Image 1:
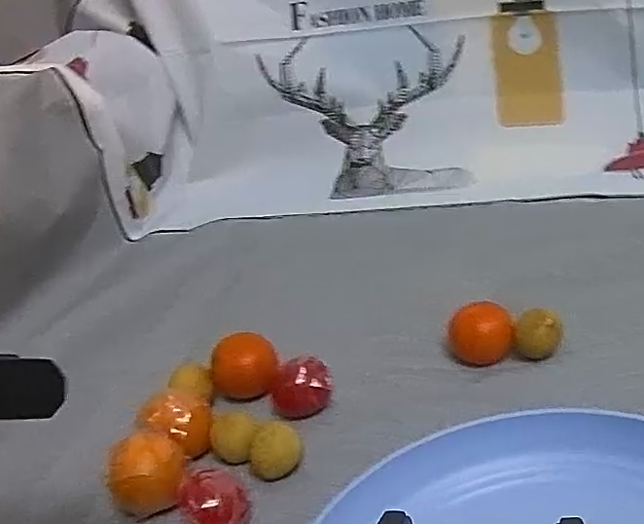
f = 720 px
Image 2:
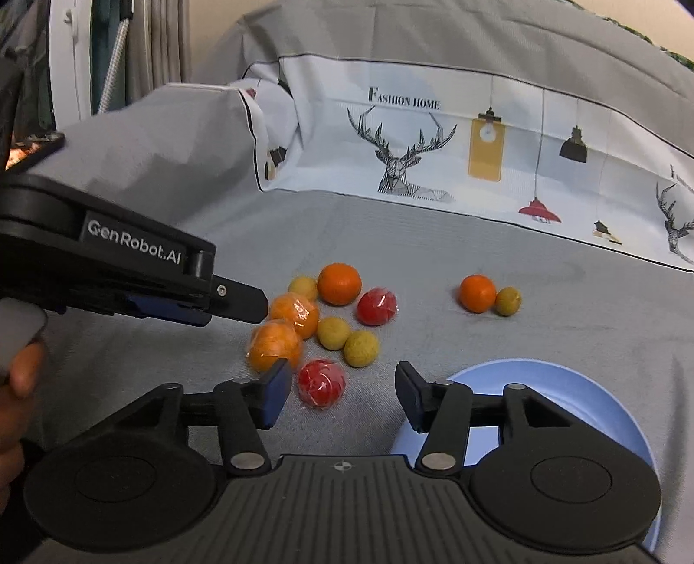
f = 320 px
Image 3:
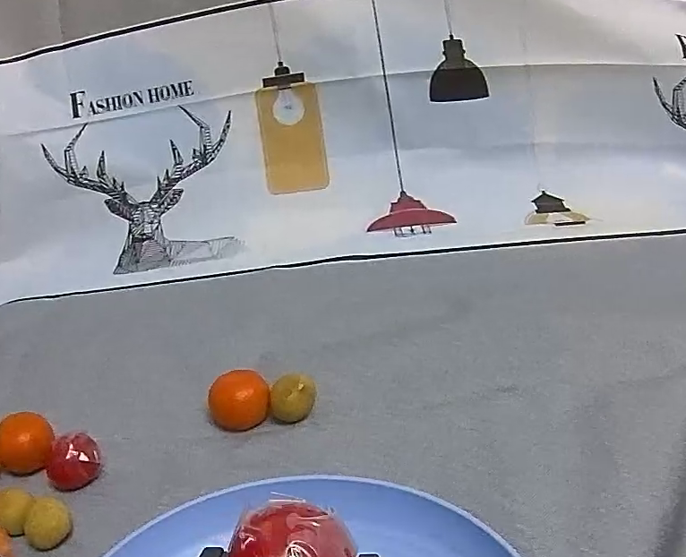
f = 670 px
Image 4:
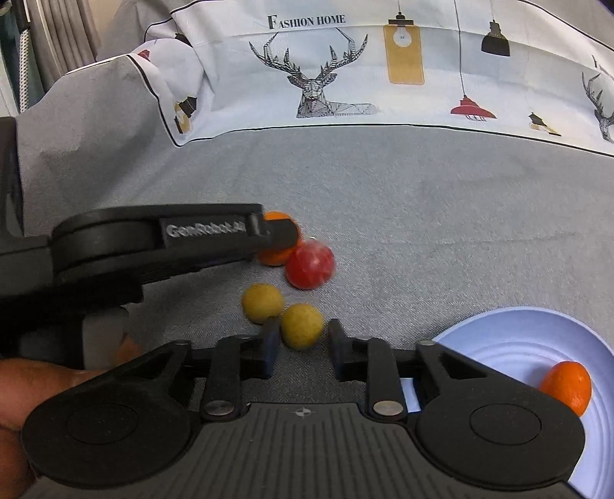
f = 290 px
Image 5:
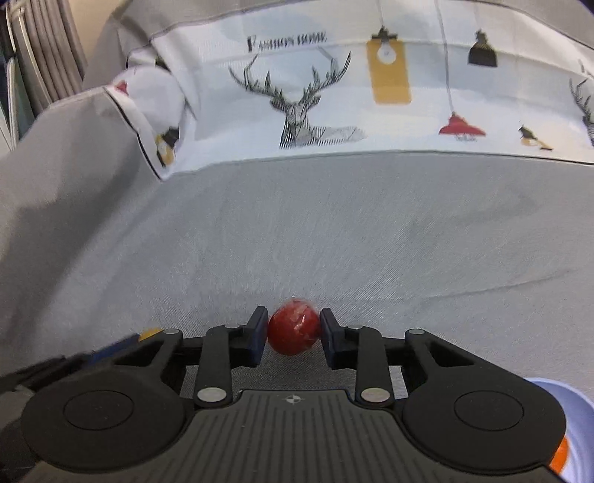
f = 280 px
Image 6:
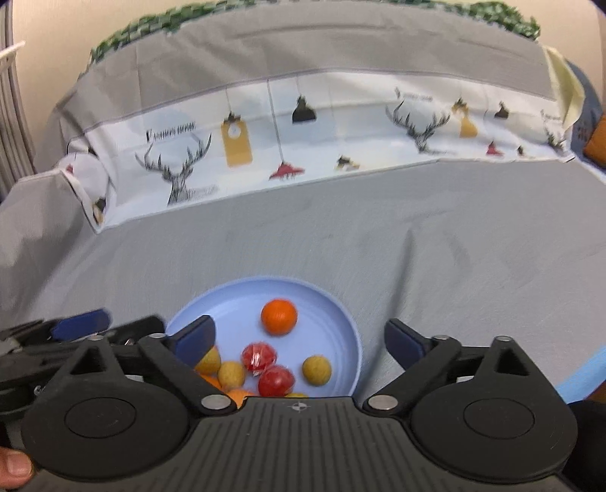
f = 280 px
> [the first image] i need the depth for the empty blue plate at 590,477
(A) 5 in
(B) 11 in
B
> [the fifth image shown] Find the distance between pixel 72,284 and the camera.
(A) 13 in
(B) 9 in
B
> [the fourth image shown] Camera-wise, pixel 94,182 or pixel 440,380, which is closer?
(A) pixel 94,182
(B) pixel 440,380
B
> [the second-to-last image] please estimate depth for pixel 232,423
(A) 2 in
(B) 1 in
A
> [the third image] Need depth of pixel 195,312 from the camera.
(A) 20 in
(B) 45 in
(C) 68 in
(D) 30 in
A
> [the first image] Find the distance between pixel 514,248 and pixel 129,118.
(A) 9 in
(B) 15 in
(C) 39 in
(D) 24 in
B
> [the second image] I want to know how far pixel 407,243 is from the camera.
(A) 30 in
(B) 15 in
B
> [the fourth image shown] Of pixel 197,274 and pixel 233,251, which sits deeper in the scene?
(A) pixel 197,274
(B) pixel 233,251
A
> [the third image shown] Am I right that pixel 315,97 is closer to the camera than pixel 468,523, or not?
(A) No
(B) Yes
A
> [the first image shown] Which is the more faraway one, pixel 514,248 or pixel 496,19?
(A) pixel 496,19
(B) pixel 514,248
A
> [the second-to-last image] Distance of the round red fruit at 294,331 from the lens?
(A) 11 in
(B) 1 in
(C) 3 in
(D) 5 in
D
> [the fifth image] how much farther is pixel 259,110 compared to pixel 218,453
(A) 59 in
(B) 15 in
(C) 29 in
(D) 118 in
B
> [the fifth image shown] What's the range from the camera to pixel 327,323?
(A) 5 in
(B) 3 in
A
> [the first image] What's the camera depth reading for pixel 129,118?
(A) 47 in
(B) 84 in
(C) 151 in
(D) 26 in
D
